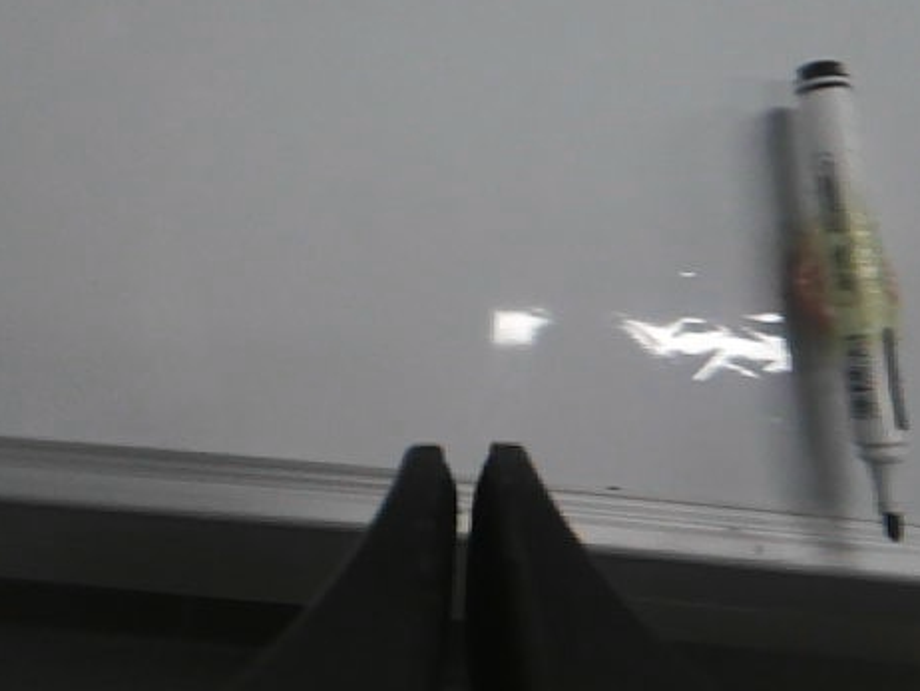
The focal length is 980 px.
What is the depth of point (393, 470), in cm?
29.8
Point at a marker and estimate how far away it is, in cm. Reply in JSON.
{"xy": [847, 291], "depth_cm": 28.4}
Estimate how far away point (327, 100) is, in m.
0.308
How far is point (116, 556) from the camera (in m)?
0.339
